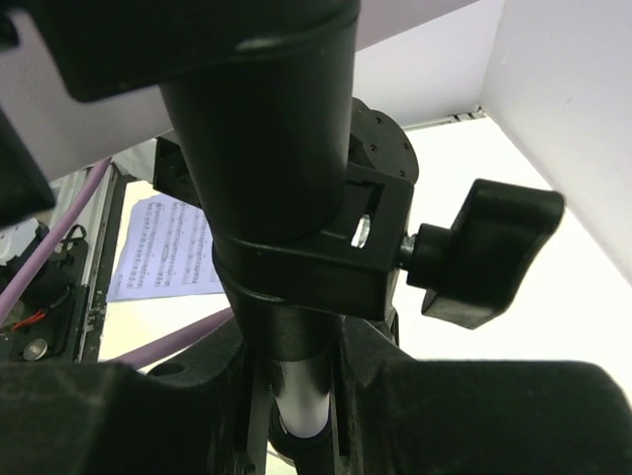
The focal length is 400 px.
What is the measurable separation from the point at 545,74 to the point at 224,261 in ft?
2.283

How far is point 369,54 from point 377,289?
2.316 feet

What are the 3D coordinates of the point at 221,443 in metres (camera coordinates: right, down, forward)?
(-0.016, 0.034, 0.066)

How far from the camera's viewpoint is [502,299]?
83 millimetres

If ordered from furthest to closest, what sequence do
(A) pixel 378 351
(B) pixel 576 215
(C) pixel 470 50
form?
(C) pixel 470 50 > (B) pixel 576 215 > (A) pixel 378 351

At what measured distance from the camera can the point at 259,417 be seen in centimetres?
10.5

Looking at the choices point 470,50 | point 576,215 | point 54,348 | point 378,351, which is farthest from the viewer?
point 470,50

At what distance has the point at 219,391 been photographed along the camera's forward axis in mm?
65

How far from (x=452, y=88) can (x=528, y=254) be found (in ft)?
2.602

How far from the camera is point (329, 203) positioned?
0.071 metres

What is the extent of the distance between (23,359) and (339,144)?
2.068ft

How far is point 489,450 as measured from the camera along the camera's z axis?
29mm

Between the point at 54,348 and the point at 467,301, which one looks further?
the point at 54,348

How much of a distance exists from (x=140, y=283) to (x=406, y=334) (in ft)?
1.278

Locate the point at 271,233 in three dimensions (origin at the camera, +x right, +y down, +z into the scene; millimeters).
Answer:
(-8, -1, 69)

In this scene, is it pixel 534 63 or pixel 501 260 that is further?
pixel 534 63

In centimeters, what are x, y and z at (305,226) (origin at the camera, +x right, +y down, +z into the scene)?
(-0.2, -0.2, 7.0)

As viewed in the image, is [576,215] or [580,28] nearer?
[580,28]

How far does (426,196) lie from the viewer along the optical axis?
64.9cm

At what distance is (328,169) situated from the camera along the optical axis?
0.217ft

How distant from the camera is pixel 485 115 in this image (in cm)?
78.2

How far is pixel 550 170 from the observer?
63.9cm

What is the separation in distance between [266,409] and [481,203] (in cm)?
8.2
